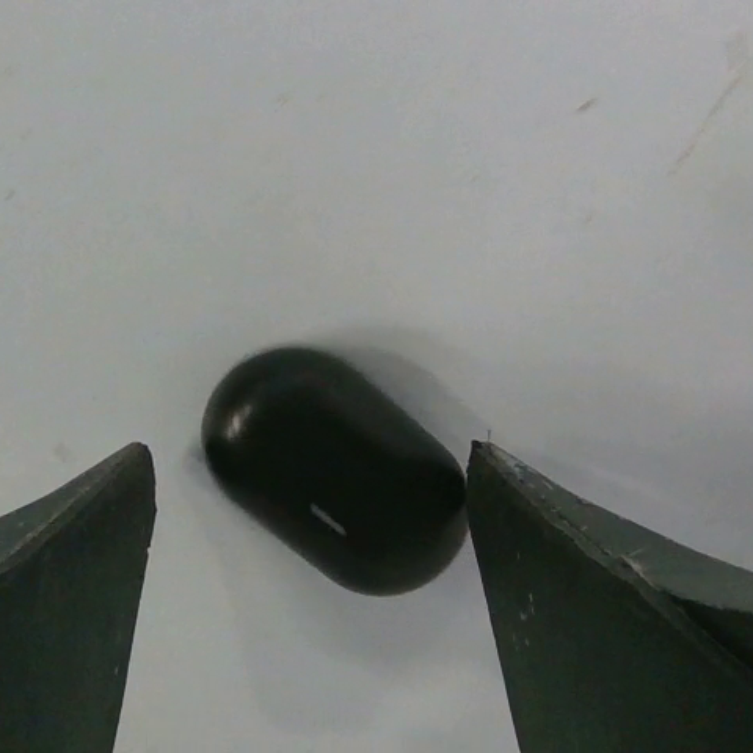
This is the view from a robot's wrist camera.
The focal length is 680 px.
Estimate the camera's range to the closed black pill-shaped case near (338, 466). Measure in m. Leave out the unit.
0.140

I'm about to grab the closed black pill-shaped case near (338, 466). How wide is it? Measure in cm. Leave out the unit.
3.8

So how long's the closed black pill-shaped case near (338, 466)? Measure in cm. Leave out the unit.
6.4

